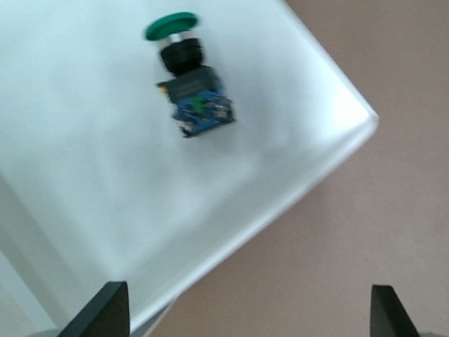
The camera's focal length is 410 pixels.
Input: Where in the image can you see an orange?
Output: No orange visible.
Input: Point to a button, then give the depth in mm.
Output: x=190, y=89, 264 mm
